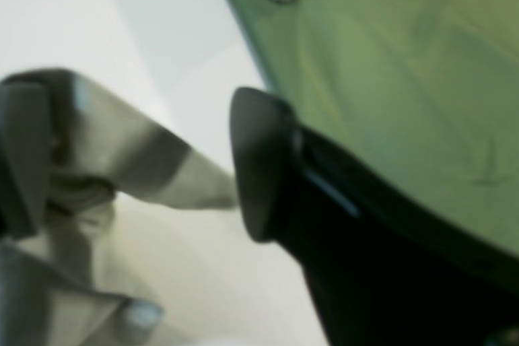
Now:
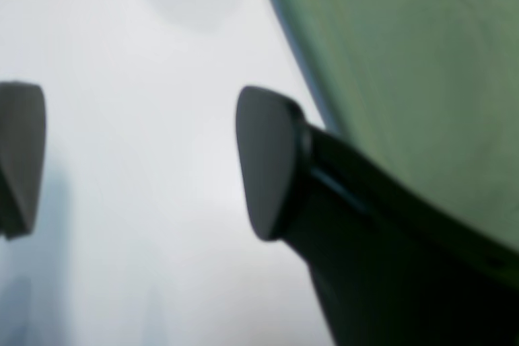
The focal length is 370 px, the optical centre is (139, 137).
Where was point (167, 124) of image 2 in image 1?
[251, 336]
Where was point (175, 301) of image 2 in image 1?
out of view
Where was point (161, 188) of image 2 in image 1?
out of view
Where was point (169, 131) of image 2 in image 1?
[253, 343]
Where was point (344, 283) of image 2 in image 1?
on the gripper
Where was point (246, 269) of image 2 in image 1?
out of view
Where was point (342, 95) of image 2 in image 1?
hidden
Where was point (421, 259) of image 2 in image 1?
on the gripper
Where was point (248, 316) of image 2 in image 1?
out of view
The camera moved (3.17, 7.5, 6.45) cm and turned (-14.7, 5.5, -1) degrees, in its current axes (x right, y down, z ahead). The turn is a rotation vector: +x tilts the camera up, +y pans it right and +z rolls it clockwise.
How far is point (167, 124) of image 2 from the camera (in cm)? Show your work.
Match in image 1: (251, 336)
Lens distortion: small
With the camera's turn undone = (251, 336) rotated by (14.7, -5.5, 1) degrees = (202, 225)
Shift in y = 225 − 124 = 101 px
Pixels from centre = 225 − 137 = 88 px
Depth = (focal length × move down − pixels from centre × move ahead) ÷ shift = (370 × 7.5 − 88 × 6.45) ÷ 101 = (2775 − 567.6) ÷ 101 = 2207.4 ÷ 101 = 21.9 cm
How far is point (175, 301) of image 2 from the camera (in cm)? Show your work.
Match in image 1: out of view, so can't triangulate
Depth ≈ 19.2 cm
